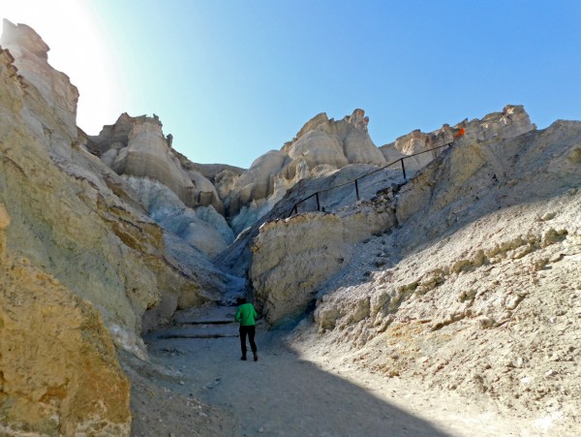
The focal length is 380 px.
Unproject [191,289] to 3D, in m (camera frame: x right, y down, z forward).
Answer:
(-3.54, 2.52, 13.62)

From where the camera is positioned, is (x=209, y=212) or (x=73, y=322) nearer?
(x=73, y=322)

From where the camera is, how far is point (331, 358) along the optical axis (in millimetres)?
7430

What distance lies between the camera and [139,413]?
3416 mm

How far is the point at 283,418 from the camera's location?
14.7 feet

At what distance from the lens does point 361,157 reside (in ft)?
135

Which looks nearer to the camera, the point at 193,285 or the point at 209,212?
the point at 193,285

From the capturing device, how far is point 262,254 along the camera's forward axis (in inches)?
482

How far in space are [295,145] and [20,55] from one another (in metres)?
26.1

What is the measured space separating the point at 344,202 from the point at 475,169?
967 centimetres

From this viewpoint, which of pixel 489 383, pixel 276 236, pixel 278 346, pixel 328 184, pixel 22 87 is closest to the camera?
pixel 489 383

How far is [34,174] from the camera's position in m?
6.46

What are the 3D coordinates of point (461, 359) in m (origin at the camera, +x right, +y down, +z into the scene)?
(2.31, 1.91, 5.16)

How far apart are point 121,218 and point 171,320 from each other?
3.80 meters

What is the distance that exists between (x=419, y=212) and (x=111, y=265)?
8.19 m

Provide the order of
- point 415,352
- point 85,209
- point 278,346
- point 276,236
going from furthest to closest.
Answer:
point 276,236 > point 278,346 > point 85,209 > point 415,352

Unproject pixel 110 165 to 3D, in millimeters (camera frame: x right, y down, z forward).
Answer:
(-18127, -5375, 38531)

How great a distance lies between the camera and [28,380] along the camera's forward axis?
2.52 metres

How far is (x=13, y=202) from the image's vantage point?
5.12 meters

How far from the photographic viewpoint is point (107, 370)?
2.89 metres

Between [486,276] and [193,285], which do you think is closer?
[486,276]

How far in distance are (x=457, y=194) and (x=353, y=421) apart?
7.65m

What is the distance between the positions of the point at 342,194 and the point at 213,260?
993 cm
